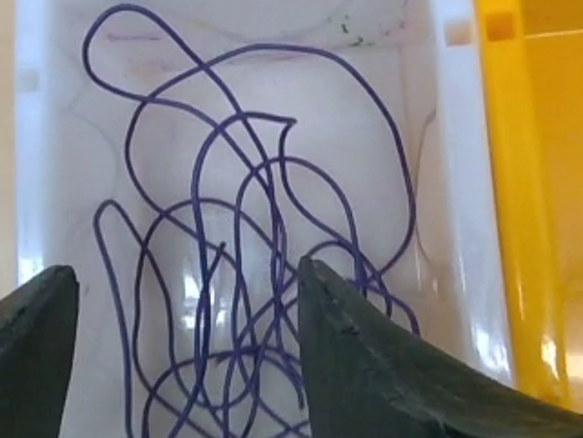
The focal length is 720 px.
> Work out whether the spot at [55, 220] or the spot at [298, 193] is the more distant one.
The spot at [298, 193]
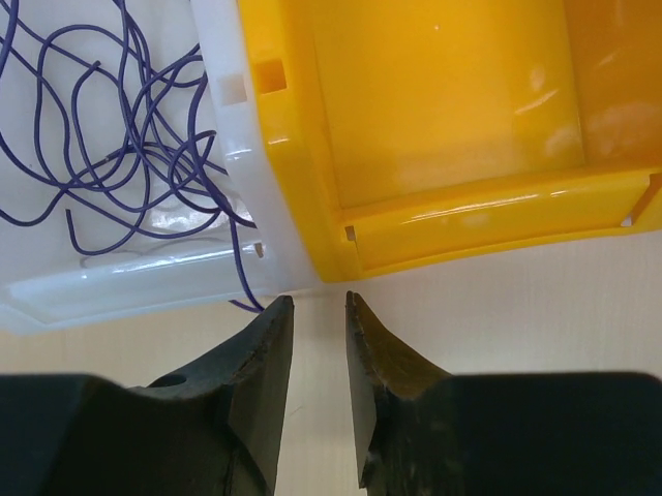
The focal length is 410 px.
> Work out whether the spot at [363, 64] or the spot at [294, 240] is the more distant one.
The spot at [363, 64]
